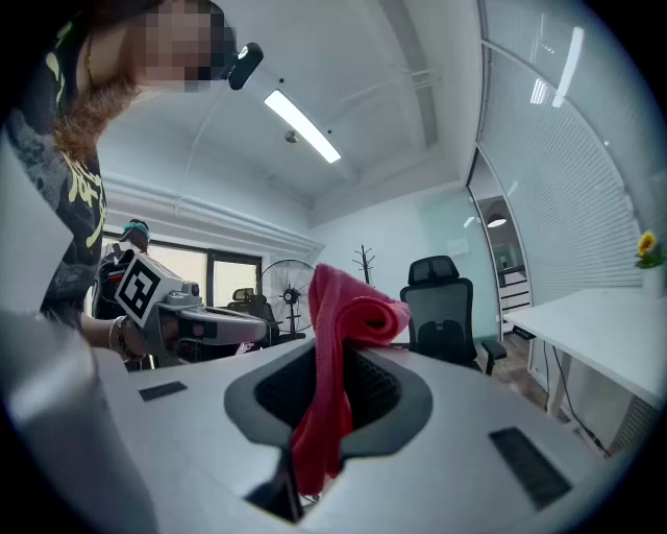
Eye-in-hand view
1. Give me the depth of the cloth located at x=336, y=365. In feet, please. Use a full sentence.
From where the picture was taken, the cloth located at x=336, y=365 is about 0.3 ft away.
2. Give me the direct distance from pixel x=408, y=237 to the cloth located at x=336, y=365. In feet, please. Use a full sentence.
The cloth located at x=336, y=365 lies at a distance from pixel x=408, y=237 of about 8.7 ft.
3. Which is nearest the camera out of the chair located at x=446, y=311 and pixel x=454, y=188? Use a full sentence.
Weighing the chair located at x=446, y=311 against pixel x=454, y=188 for camera distance, the nearer is the chair located at x=446, y=311.
4. What's the range from the camera to pixel x=233, y=248 (feet)? Use a full sentence.
Seen from the camera, pixel x=233, y=248 lies at a depth of 7.7 ft.
5. How far is pixel x=301, y=222 from me, looking through this camera (feet)? Use a full sentence.
The distance between the camera and pixel x=301, y=222 comes out to 11.5 ft.
6. delta depth pixel x=276, y=197 vs pixel x=408, y=237 (feet)? Use a full sentence.
From the camera, pixel x=276, y=197 is more distant than pixel x=408, y=237 by 1.9 ft.
7. Give me the depth of pixel x=290, y=255. In feet, please. Use a full sentence.
Along the camera's viewing axis, pixel x=290, y=255 is 10.6 ft out.
